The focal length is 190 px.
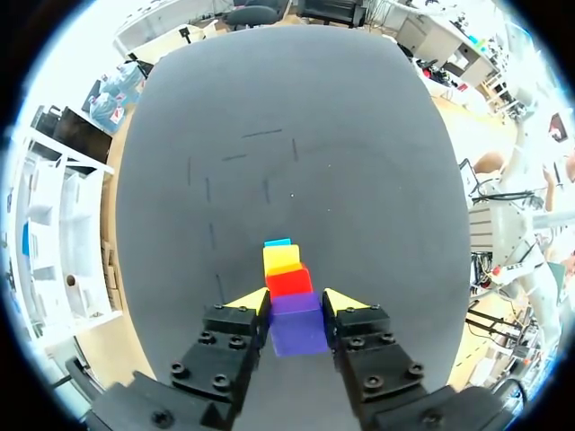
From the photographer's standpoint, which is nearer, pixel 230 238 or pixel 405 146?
pixel 230 238

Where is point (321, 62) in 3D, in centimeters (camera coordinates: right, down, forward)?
(5.1, -31.7, 28.1)

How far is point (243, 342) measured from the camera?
2.27 inches

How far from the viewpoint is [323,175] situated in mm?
256

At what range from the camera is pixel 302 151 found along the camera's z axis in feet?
0.85

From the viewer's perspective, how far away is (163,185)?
244 mm

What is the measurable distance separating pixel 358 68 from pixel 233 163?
32.4 centimetres

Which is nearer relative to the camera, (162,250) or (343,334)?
(343,334)

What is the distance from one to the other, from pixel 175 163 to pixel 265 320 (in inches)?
10.94

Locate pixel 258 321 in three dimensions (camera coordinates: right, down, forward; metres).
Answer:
(-0.017, 0.047, 0.076)

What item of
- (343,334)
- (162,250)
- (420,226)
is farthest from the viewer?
(420,226)

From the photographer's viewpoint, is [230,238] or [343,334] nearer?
[343,334]

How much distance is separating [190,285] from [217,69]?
40.6cm

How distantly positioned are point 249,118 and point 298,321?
0.28 metres

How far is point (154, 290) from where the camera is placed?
8.96 inches

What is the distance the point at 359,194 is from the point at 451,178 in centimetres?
21.9

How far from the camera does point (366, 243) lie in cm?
25.0

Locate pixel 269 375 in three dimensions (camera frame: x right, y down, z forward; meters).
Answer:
(-0.043, 0.251, 0.224)

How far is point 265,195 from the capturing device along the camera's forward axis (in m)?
0.25

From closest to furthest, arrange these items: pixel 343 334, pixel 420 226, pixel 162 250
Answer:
pixel 343 334 → pixel 162 250 → pixel 420 226

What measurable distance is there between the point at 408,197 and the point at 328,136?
15.7 centimetres

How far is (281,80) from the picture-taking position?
271mm

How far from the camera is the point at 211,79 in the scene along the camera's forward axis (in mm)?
268
